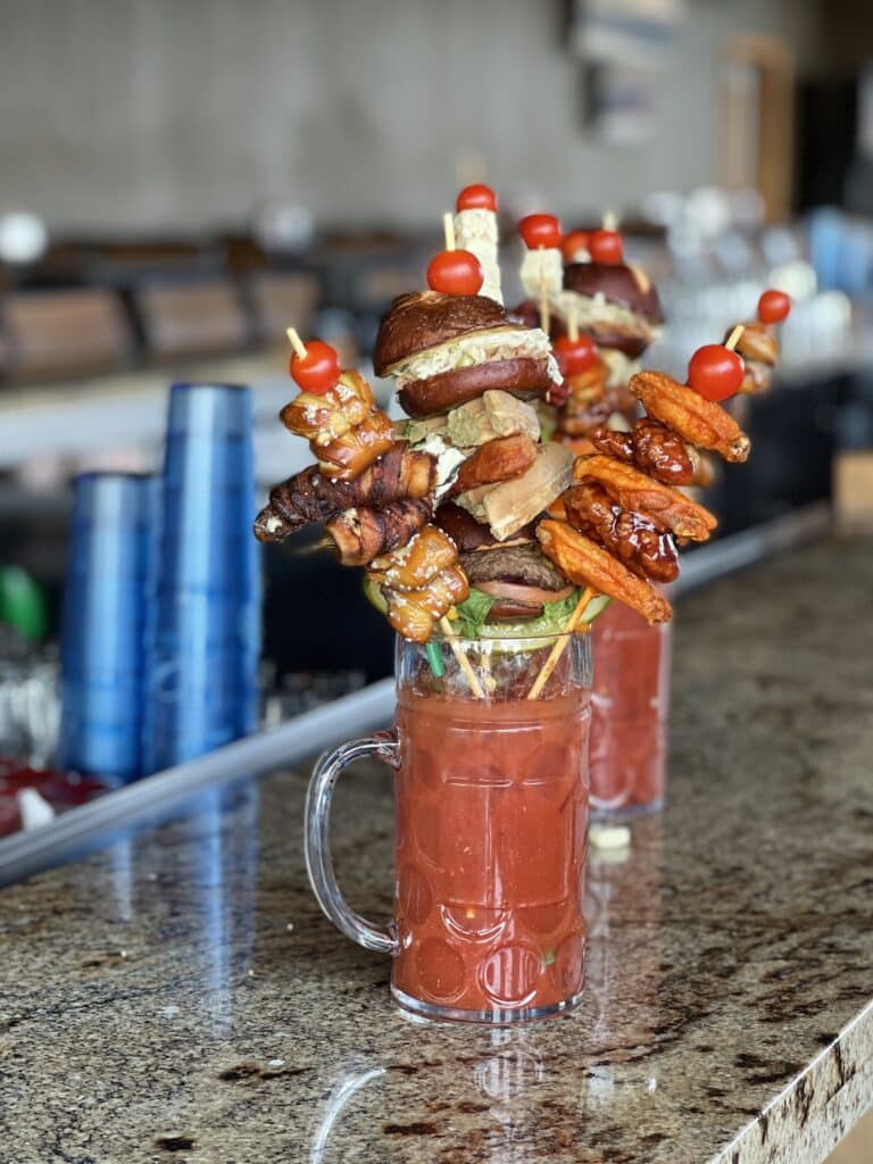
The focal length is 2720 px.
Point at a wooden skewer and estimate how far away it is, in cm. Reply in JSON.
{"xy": [560, 645], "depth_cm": 139.8}
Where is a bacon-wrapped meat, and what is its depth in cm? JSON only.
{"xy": [343, 495], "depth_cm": 133.9}
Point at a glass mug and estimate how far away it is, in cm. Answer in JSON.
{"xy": [477, 830], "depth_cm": 140.6}
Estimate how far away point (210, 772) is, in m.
1.887
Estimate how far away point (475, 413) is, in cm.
136.9
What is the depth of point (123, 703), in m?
1.899
